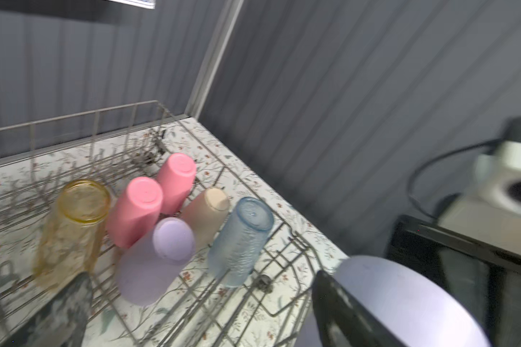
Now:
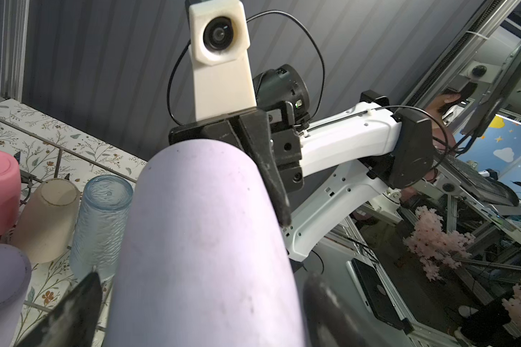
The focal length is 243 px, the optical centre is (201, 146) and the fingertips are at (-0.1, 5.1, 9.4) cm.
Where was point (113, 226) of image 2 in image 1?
[251, 243]
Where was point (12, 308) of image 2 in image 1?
[179, 269]
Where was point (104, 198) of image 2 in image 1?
[249, 217]
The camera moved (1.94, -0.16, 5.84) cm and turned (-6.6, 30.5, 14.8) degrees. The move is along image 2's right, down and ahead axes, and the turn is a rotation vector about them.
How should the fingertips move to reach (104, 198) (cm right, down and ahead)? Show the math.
In image 1: (249, 217)
Lens distortion: small
With the camera's turn undone = (249, 217) rotated by (6.6, -30.5, -14.8) degrees = (131, 191)
Parallax in x = 131 - 104 = 27 px
Pixels from centre = 131 - 201 = -70 px
Depth = (focal length * move right - pixels from centre * move ahead) / parallax = (243 * 1.94 - (-70) * 5.84) / 27 = (471.42 - (-408.8)) / 27 = 880.22 / 27 = 32.6 cm
Right of the camera ~ -13.0 cm
Down from the camera ~ 6.6 cm
From the fingertips = (right, down, depth) - fingertips = (-13.0, 6.6, 32.6) - (-0.1, 5.1, 9.4) = (-12.9, 1.5, 23.2) cm
Between the fingers? no
